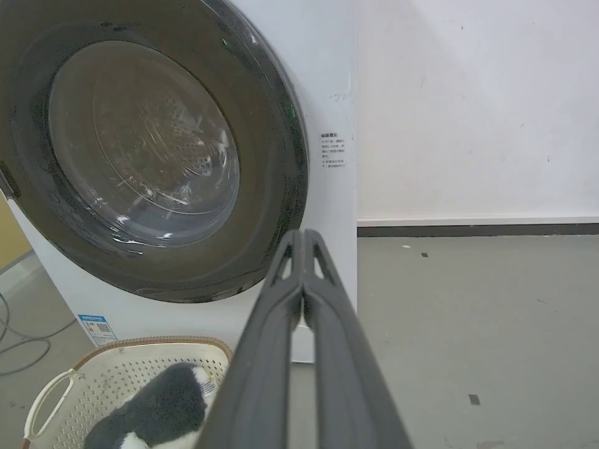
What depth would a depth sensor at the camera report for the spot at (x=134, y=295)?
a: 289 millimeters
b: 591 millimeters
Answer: b
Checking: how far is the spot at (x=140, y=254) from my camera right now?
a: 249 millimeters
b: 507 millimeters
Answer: b
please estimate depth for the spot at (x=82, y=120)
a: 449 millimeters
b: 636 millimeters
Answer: a
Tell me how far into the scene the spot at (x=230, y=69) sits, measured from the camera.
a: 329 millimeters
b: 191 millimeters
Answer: a
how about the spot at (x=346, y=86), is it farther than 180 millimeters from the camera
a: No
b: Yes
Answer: b
